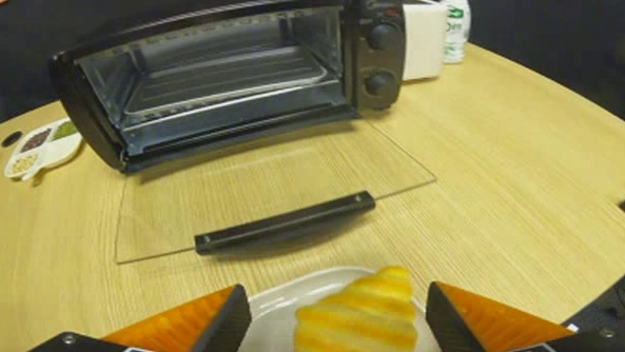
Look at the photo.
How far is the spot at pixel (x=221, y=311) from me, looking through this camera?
about 4.5 in
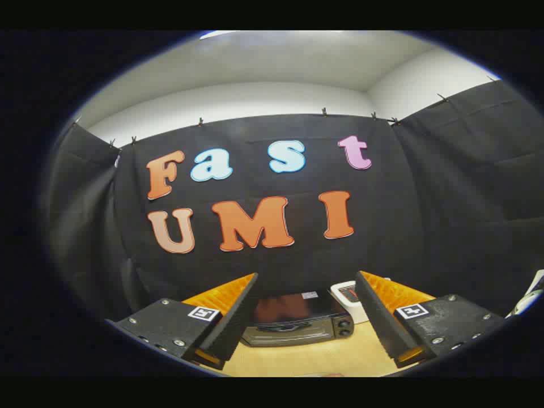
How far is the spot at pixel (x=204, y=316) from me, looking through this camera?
about 2.3 in
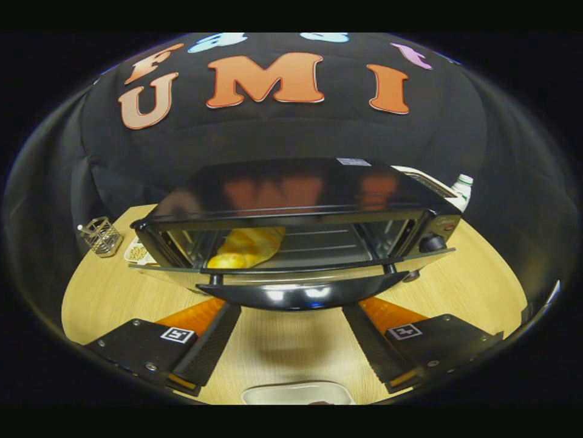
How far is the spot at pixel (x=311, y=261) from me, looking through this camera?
about 10.8 in
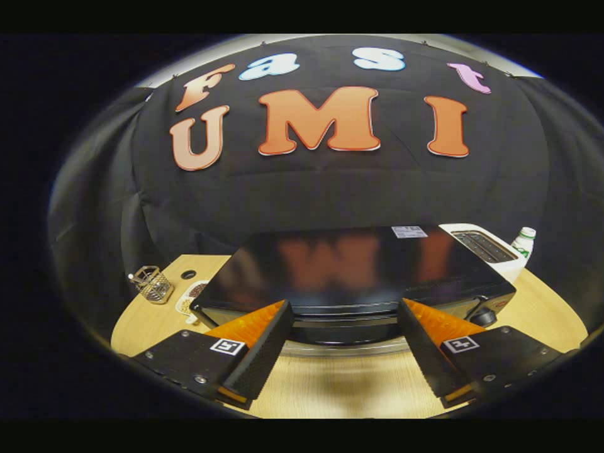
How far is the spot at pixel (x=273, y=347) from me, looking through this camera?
about 3.5 in
